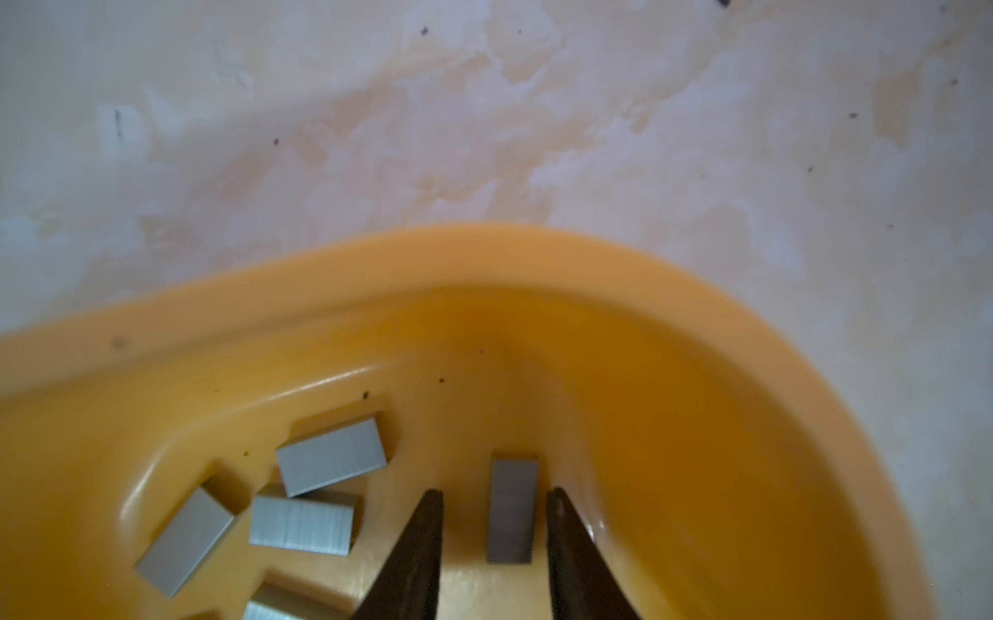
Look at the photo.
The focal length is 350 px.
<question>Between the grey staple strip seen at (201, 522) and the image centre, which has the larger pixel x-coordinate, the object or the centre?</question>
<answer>The centre</answer>
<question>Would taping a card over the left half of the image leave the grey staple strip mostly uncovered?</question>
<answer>No</answer>
